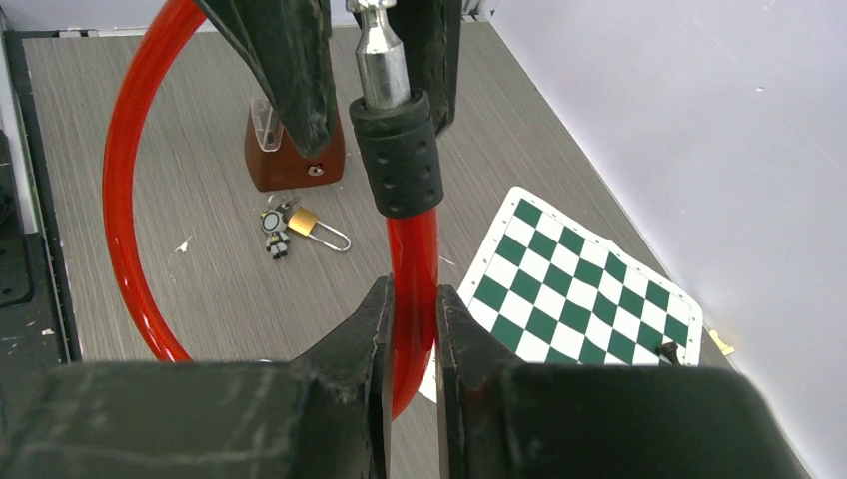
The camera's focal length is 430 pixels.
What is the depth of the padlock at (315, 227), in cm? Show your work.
Physical size ≈ 7.3 cm
Endpoints: (292, 216), (350, 245)
Size in pixels = √((350 − 292)² + (245 − 216)²) = 65 px
Depth = focal length × physical size / size in pixels = 430 × 7.3 / 65 = 48.3 cm
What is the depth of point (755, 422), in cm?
3.1
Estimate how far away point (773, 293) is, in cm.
55.3
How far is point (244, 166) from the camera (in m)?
0.516
